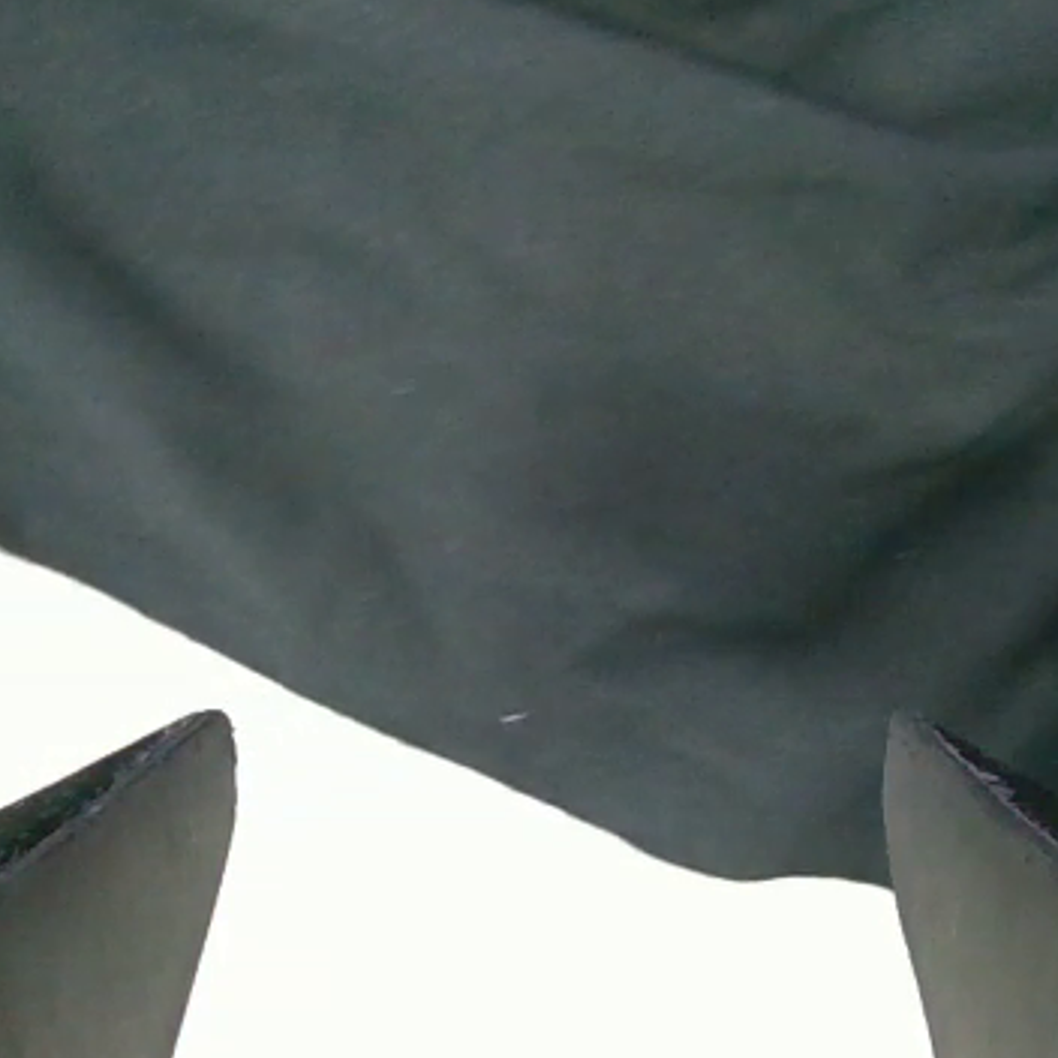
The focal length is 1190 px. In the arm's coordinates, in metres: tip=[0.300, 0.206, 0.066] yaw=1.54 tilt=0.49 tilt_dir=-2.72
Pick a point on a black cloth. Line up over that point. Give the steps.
Black cloth: pixel (653, 338)
Where the gripper would land: (639, 577)
Gap right in the image ≈ 0.002 m
Gap up in the image ≈ 0.040 m
Image right, in the arm's axes = (cos(yaw), sin(yaw)) = (cos(1.54), sin(1.54)) = (0.031, 1.000)
Image up, in the arm's axes = (-sin(yaw), cos(yaw)) = (-1.000, 0.031)
Move = gap right × image right + gap up × image up = 0.002 × (0.031, 1.000) + 0.040 × (-1.000, 0.031) = (-0.040, 0.003) m
Target = tip + move = (0.300, 0.206) + (-0.040, 0.003) = (0.260, 0.209) m
Length of the move = √((-0.040)² + 0.003²) = 0.040 m
Lined up to begin with (within 0.02 m)? 0.040 ≥ 0.02, so no
